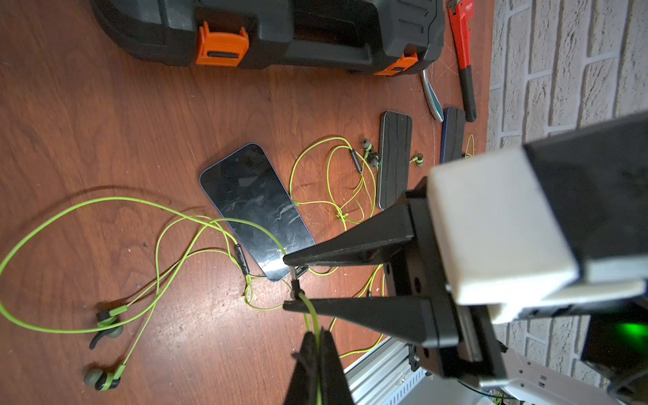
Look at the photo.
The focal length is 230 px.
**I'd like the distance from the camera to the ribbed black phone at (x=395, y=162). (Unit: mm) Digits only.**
379

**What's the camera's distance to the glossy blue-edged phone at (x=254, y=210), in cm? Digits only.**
25.1

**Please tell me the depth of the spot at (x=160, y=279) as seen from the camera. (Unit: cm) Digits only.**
21.8

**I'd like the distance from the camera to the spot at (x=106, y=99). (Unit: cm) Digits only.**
18.5

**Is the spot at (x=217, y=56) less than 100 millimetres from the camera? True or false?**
false

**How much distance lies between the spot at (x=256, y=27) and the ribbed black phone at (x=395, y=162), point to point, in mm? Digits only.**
276

